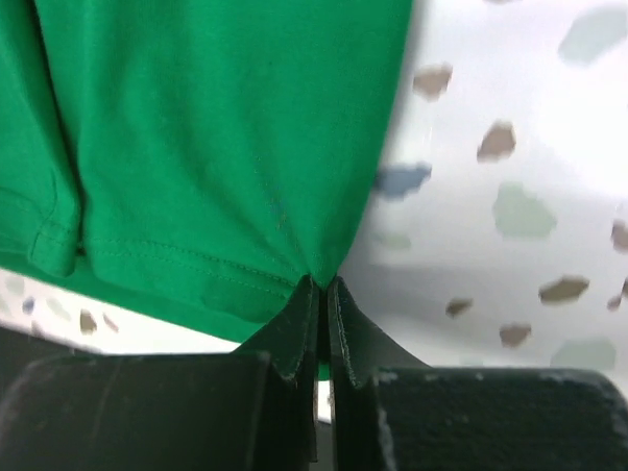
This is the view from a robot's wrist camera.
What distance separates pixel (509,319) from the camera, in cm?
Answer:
roughly 13.3 centimeters
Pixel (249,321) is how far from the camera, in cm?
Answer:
roughly 16.5 centimeters
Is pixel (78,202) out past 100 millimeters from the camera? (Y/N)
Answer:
Y
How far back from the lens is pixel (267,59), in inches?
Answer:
roughly 4.7 inches
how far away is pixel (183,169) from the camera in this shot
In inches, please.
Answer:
roughly 5.7 inches
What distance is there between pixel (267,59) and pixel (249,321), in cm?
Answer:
roughly 9.7 centimeters
